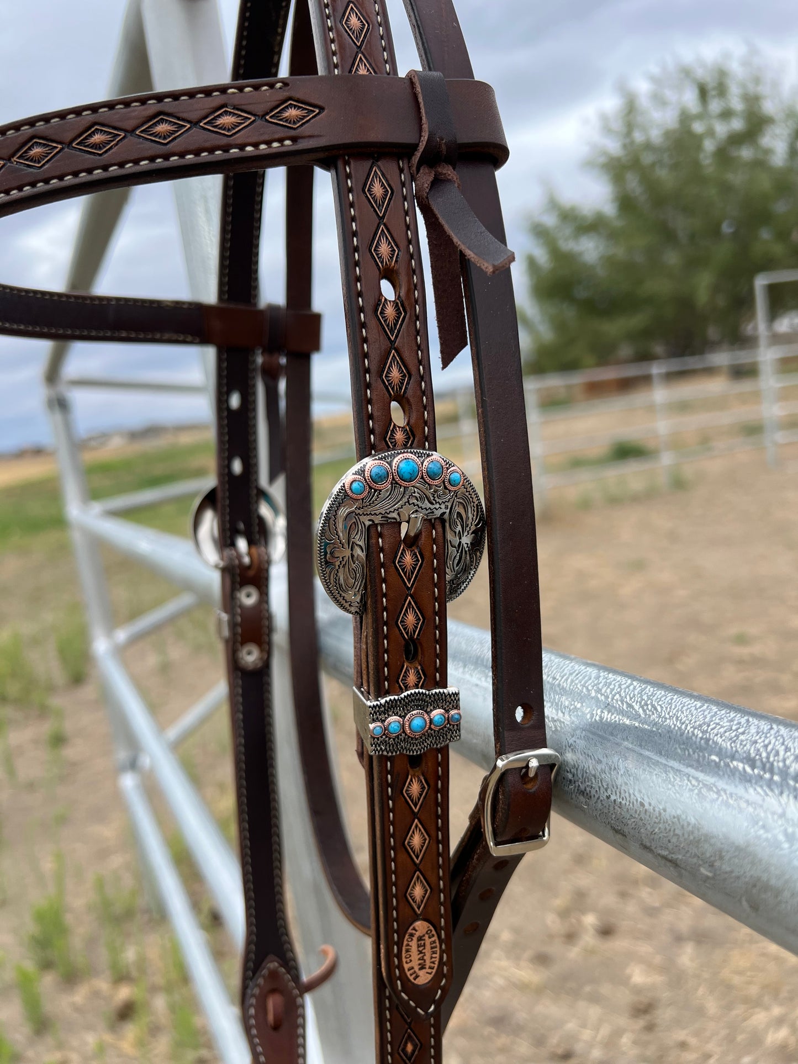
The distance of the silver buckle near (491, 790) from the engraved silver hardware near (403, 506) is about 0.11 m.
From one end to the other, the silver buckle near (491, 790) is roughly 0.04 m.
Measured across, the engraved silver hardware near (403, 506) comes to 0.06 m.
